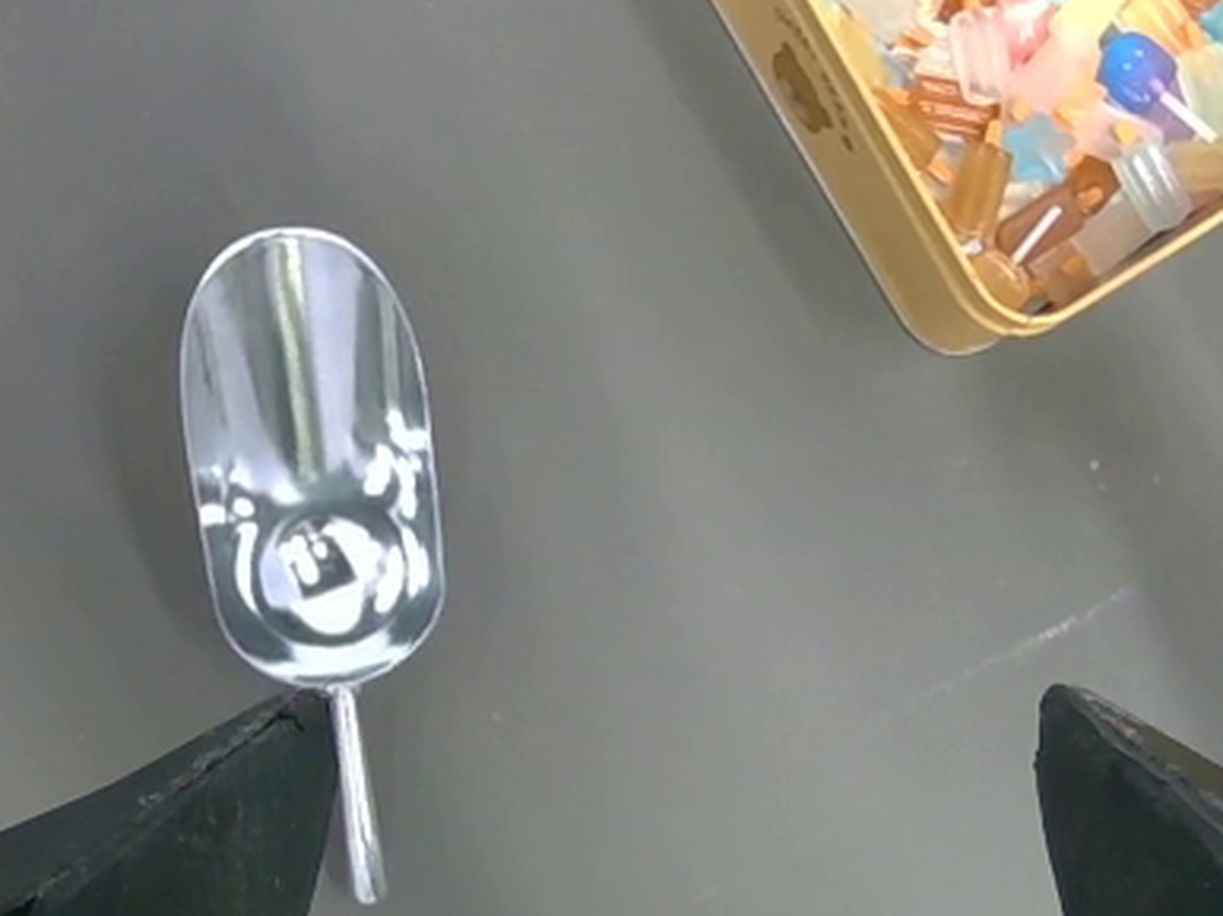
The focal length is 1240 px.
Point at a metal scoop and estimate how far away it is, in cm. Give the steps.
Pixel: (308, 410)
Endpoints: (209, 580), (438, 551)
Apparent size = sqrt((438 - 209)^2 + (580 - 551)^2) = 231 px
Real size: about 5.7 cm
Depth = focal length * real size / apparent size = 1240 * 5.7 / 231 = 30.6 cm
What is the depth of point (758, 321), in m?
0.366
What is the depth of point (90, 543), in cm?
34.0
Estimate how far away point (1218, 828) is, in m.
0.099
